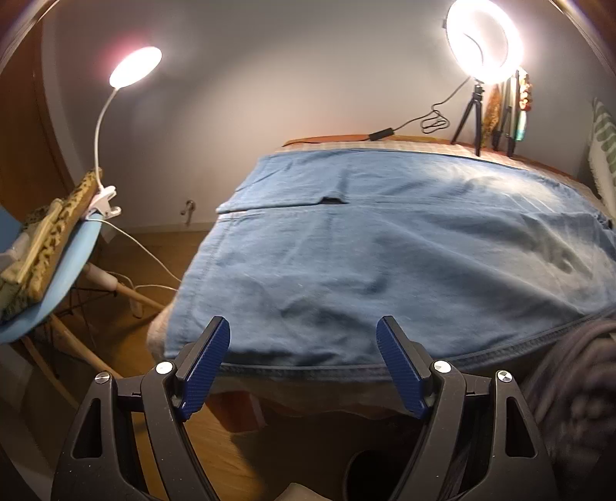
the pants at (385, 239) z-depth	24.3 centimeters
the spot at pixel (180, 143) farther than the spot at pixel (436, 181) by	35.6 centimeters
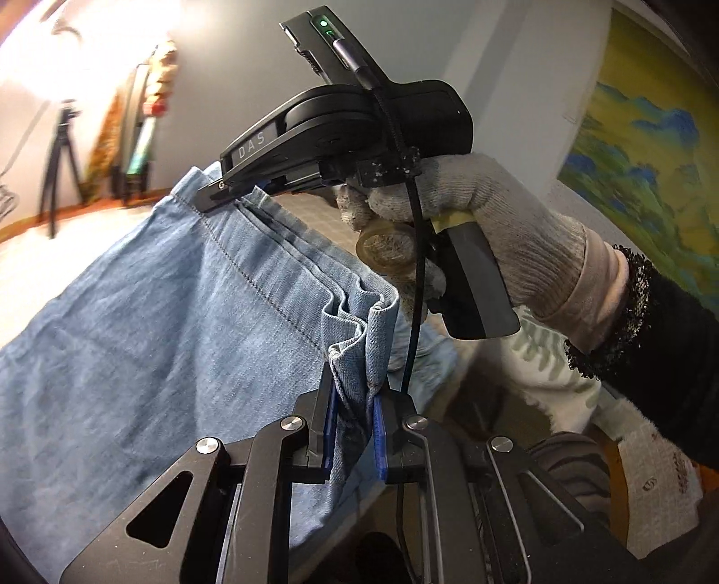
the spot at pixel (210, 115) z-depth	41.9 centimeters
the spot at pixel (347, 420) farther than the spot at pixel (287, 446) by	3.5 centimeters
